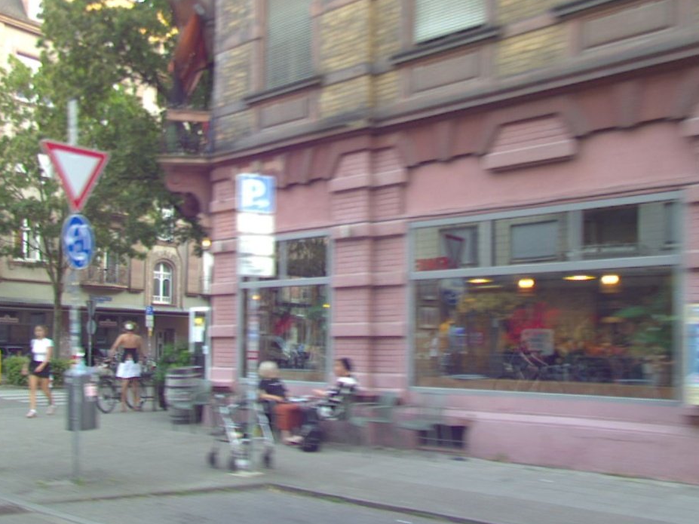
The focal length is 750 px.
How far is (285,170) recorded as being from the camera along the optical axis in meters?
11.8

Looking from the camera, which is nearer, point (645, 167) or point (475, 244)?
point (645, 167)

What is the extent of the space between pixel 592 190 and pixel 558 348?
584cm

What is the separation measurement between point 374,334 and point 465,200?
219cm

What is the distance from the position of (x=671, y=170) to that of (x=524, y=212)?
1.72 meters

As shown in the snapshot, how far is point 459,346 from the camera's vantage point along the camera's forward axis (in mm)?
13261

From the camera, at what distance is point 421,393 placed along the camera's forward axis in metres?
10.1

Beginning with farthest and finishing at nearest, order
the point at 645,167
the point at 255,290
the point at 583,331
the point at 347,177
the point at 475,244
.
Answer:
the point at 475,244 > the point at 583,331 > the point at 255,290 > the point at 347,177 > the point at 645,167

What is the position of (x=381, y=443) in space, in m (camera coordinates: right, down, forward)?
(0.45, 2.43, 10.25)

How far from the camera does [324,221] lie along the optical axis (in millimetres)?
11337

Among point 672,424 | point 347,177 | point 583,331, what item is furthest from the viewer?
point 583,331

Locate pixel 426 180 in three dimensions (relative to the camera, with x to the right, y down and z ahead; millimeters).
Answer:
(1031, -1062, 10403)

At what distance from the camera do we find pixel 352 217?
1091cm

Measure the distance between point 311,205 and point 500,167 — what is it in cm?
309

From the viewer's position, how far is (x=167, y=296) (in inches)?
1550

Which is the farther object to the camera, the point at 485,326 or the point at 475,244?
the point at 475,244

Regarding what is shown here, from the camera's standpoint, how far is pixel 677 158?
8.43m

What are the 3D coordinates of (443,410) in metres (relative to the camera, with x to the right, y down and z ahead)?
(1.17, 1.81, 9.37)

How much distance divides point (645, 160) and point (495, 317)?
4639 mm

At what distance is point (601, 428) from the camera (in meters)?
8.47

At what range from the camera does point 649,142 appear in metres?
8.63

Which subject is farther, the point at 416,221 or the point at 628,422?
the point at 416,221

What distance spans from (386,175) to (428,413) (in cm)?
329
